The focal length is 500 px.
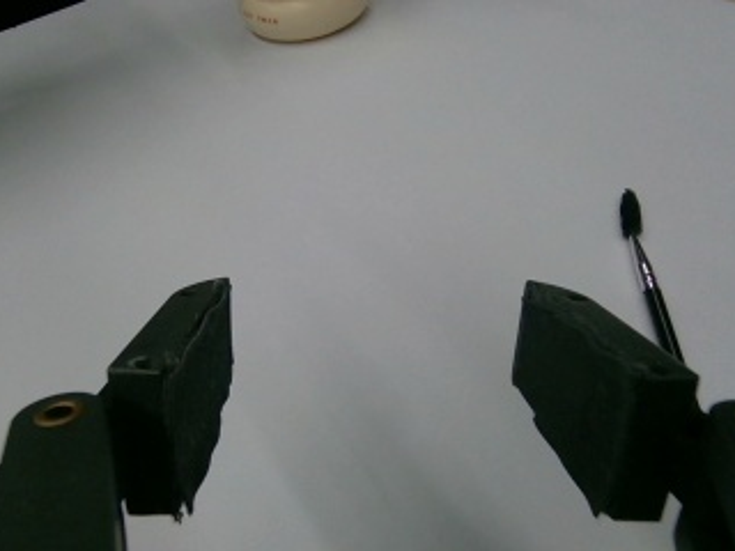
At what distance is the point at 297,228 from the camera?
24.5cm

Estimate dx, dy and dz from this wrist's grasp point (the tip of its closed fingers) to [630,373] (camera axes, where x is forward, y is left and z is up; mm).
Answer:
(-42, -36, -7)

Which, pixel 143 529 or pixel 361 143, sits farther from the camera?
pixel 361 143

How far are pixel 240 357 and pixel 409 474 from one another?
0.082m

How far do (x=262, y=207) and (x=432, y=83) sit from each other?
137 millimetres

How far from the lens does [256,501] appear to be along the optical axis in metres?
0.165

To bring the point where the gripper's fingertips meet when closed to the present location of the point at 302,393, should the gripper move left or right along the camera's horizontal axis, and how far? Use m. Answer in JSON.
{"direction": "left", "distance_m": 0.024}

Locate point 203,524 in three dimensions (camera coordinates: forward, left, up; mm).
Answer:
(162, 55, -83)

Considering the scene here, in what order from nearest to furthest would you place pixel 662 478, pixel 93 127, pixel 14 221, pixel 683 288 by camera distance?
pixel 662 478 → pixel 683 288 → pixel 14 221 → pixel 93 127

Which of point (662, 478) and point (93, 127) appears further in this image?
point (93, 127)

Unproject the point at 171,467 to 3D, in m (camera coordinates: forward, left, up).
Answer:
(0.067, 0.027, -0.026)

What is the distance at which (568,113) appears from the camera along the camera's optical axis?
278 millimetres

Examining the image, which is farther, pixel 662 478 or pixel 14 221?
pixel 14 221

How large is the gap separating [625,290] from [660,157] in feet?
0.281

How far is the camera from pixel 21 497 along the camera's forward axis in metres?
0.049

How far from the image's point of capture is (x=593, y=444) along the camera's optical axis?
78mm

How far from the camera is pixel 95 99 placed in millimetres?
355

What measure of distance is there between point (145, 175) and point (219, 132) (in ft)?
0.175

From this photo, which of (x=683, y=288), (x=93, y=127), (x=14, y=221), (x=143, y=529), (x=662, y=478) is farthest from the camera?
(x=93, y=127)

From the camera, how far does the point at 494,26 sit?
35.0 cm

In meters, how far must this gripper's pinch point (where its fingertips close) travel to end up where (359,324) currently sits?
0.094

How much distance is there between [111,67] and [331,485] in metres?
0.378

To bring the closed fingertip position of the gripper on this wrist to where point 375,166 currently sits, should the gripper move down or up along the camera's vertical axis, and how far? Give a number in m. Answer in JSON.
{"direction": "up", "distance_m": 0.065}

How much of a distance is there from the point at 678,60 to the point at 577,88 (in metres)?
0.060

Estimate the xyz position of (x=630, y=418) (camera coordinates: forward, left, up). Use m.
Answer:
(0.071, -0.036, -0.020)

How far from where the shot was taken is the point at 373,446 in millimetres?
174

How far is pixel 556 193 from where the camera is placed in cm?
24.1
